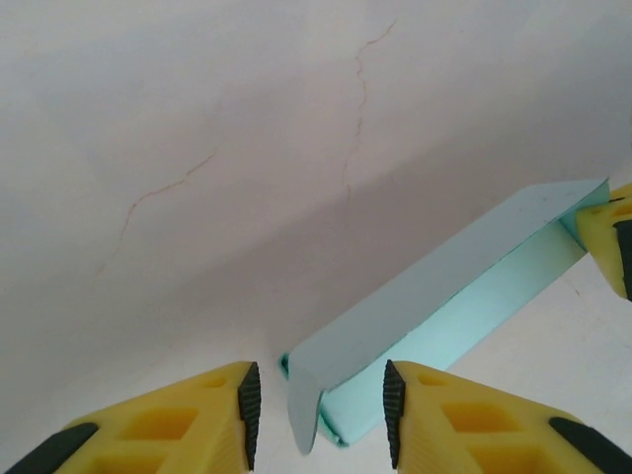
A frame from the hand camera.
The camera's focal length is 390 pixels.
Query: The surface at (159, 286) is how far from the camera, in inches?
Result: 10.1 in
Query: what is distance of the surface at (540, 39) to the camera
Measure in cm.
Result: 39.3 cm
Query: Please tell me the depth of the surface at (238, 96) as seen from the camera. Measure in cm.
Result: 32.2 cm
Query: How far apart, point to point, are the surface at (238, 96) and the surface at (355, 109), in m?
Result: 0.099 m
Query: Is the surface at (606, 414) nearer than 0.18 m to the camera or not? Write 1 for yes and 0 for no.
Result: 0
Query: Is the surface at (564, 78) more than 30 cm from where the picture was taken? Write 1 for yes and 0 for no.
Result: 1
